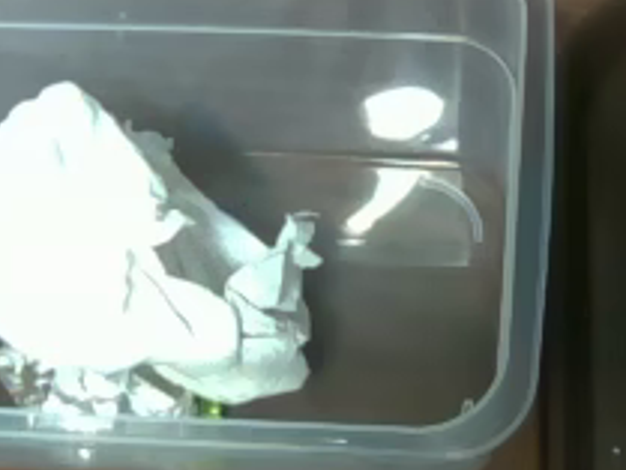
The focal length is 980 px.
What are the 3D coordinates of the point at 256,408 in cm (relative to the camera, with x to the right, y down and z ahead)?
(-1.7, 5.5, 30.9)

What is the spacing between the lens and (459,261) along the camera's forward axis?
0.317 m

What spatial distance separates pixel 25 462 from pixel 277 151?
131 millimetres

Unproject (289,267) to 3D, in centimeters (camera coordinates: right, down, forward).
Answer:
(-0.6, 1.0, 27.1)

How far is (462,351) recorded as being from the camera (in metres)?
0.303

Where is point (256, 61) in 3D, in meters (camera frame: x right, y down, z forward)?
(-0.015, -0.051, 0.303)

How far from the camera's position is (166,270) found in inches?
10.40

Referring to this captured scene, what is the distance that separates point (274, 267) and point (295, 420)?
6.2cm

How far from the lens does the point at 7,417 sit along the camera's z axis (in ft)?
0.728

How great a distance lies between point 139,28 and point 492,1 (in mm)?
104

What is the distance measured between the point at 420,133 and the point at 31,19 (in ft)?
0.394

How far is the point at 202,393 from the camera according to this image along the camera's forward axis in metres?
0.290

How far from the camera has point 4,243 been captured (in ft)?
0.935

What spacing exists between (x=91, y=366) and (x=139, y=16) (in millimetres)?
100

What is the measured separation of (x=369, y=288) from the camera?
1.044ft

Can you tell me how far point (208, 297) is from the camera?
26.3cm

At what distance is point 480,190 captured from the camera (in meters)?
0.325
